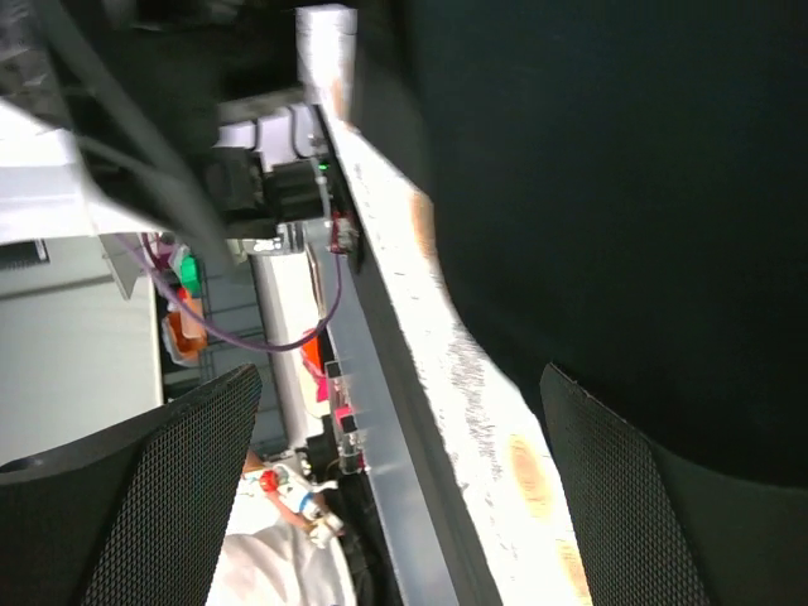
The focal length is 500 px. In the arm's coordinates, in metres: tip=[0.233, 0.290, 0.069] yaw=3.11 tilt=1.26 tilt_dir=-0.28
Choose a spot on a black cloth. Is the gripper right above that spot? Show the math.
Black cloth: pixel (606, 190)
Where the gripper would land: (537, 340)
Offset right in the image ~ 0.011 m
Offset up in the image ~ 0.056 m
Image right, in the arm's axes = (cos(yaw), sin(yaw)) = (cos(3.11), sin(3.11)) = (-1.000, 0.032)
Image up, in the arm's axes = (-sin(yaw), cos(yaw)) = (-0.032, -1.000)
Move = offset right * image right + offset up * image up = 0.011 * (-1.000, 0.032) + 0.056 * (-0.032, -1.000) = (-0.013, -0.056) m
Goal = tip + move = (0.233, 0.290) + (-0.013, -0.056) = (0.220, 0.234) m
Distance to move = sqrt((-0.013)**2 + (-0.056)**2) = 0.057 m
Lined up (within 0.02 m)? 0.057 >= 0.02, so no
